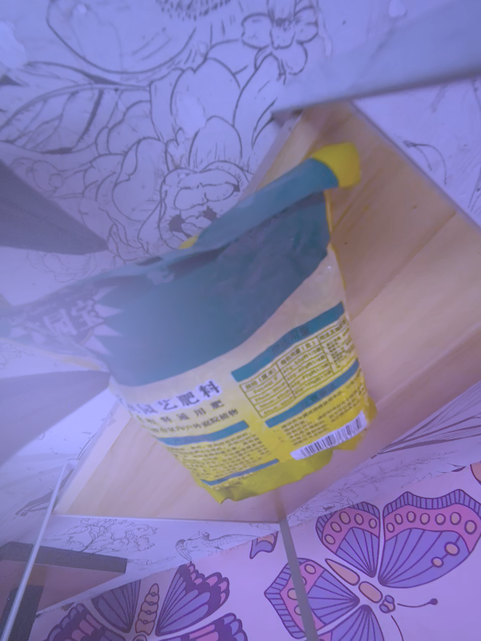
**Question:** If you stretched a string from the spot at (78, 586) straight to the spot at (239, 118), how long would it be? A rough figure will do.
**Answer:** 55 centimetres

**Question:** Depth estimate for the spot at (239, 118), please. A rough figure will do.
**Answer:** 11 centimetres

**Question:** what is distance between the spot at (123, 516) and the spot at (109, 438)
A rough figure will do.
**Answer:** 11 centimetres

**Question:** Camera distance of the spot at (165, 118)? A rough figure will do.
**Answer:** 11 centimetres

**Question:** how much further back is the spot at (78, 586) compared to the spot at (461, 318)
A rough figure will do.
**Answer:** 23 centimetres

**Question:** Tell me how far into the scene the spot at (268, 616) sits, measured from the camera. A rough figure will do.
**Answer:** 38 centimetres

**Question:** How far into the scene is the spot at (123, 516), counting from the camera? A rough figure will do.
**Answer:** 22 centimetres

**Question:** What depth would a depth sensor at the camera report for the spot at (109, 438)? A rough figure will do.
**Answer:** 16 centimetres

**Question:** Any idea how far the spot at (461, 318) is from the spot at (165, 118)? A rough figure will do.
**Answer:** 17 centimetres

